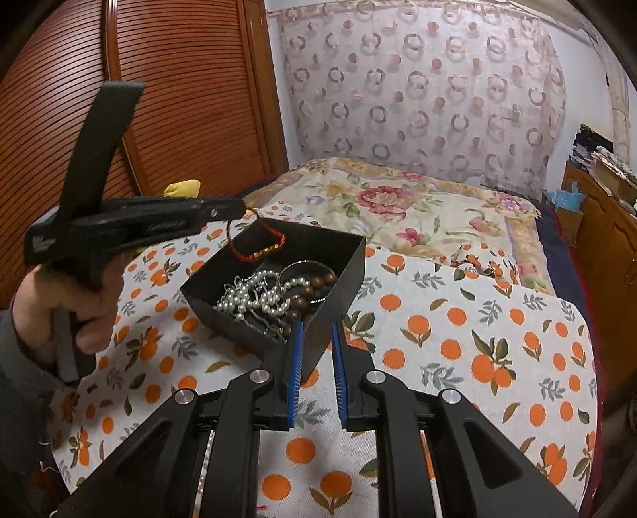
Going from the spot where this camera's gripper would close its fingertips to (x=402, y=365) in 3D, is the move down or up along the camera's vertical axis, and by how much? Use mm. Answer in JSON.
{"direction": "down", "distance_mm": 43}

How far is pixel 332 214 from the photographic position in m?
0.925

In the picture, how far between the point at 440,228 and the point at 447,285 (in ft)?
2.184

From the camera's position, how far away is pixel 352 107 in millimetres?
1662

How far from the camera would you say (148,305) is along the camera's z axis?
0.875ft

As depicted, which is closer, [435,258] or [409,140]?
[435,258]

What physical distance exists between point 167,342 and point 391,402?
0.245 m

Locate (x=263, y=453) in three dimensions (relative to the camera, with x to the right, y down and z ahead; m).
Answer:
(-0.039, 0.134, 0.139)

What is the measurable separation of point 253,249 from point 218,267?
0.051m

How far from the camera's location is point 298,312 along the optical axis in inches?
8.37

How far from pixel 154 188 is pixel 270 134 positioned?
31.58 inches

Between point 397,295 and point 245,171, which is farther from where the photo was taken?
point 245,171

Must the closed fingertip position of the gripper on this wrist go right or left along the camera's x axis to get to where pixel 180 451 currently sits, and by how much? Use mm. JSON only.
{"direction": "left", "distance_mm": 38}

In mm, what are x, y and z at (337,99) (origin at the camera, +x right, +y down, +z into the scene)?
(169, -1387, 1659)

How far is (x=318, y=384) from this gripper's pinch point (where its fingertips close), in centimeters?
7.5

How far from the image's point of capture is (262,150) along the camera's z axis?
1.180 meters

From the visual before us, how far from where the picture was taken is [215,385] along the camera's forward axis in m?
0.184

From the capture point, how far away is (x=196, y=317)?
24.5 cm

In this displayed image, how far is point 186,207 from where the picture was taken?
11.8 cm

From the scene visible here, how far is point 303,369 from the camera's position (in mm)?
170

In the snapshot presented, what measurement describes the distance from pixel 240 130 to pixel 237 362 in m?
1.147

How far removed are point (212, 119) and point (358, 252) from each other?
1.018 meters

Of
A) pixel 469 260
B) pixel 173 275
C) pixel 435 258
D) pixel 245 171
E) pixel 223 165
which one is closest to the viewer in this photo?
pixel 173 275

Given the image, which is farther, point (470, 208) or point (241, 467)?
point (470, 208)

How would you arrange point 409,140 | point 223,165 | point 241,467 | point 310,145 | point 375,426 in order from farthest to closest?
point 310,145, point 409,140, point 223,165, point 375,426, point 241,467

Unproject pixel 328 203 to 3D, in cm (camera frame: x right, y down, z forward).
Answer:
(4.8, -27.6, 100.4)

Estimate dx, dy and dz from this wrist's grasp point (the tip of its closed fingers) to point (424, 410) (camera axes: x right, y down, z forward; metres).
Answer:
(0.034, 0.009, -0.065)
